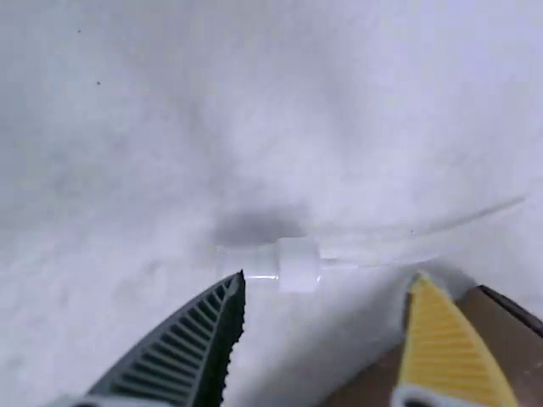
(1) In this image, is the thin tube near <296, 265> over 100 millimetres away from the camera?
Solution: Yes.
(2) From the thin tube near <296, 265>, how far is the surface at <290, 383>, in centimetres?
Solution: Around 7.2 centimetres, point to point.
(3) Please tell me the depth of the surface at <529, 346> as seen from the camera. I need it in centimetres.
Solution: It's roughly 15.1 centimetres from the lens.
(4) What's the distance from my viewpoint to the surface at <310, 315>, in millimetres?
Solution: The surface at <310, 315> sits about 187 millimetres away.
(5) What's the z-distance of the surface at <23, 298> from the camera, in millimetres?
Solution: Maybe 163 millimetres.
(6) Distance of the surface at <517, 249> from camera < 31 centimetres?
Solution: Yes.
